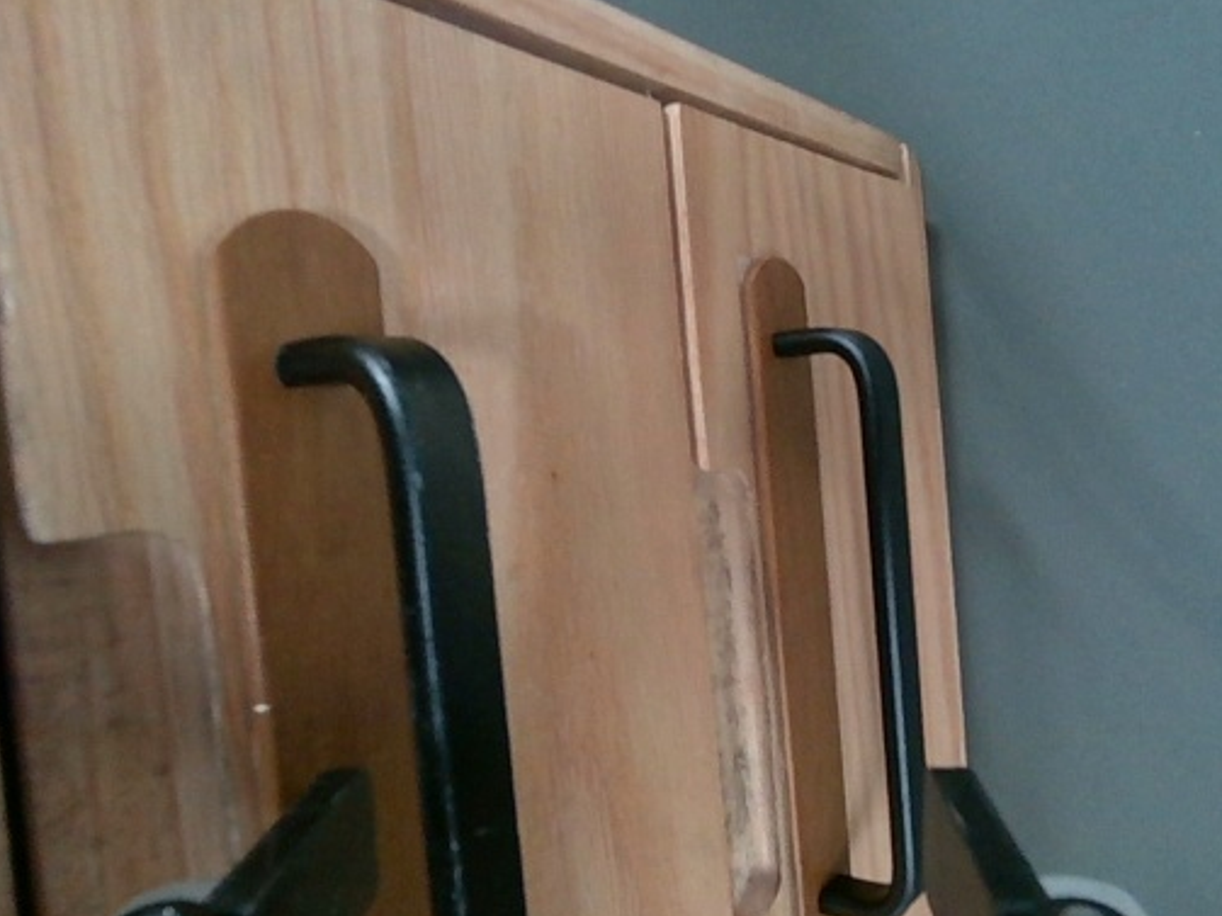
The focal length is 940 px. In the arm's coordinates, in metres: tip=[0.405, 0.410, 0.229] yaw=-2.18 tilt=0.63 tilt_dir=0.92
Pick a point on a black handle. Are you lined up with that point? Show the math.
Black handle: at (863, 900)
Spot straight below the gripper: (639, 784)
Error right in the image ≈ -0.019 m (measured in the arm's xy plane; from this camera angle, the point appears right of the landing spot)
Error up in the image ≈ -0.088 m
Image right, in the arm's axes = (cos(yaw), sin(yaw)) = (cos(-2.18), sin(-2.18)) = (-0.572, -0.820)
Image up, in the arm's axes = (-sin(yaw), cos(yaw)) = (0.820, -0.572)
Move = error right · image right + error up · image up = -0.019 · (-0.572, -0.820) + (-0.088) · (0.820, -0.572) = (-0.061, 0.066) m
Goal = tip + move = (0.405, 0.410) + (-0.061, 0.066) = (0.344, 0.476) m
Distance to move = √((-0.061)² + 0.066²) = 0.090 m
Lined up (within 0.02 m)? 0.090 ≥ 0.02, so no
